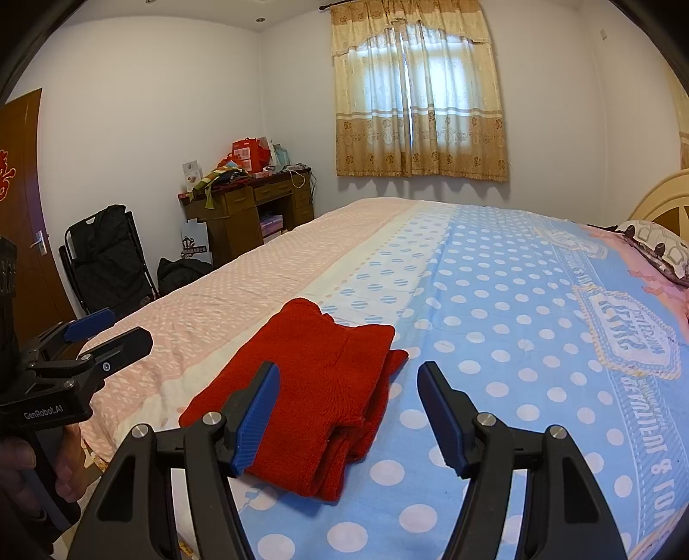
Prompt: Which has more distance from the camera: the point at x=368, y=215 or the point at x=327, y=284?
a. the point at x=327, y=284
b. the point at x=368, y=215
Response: b

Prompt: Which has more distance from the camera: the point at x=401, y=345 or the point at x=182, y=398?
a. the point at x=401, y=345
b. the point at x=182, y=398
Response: a

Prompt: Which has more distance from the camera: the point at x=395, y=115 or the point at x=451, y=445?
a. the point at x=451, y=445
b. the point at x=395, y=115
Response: b

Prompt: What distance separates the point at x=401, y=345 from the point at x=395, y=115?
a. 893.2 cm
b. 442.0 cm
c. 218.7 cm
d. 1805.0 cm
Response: c

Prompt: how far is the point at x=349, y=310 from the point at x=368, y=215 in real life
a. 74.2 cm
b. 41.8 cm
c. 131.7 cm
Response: a

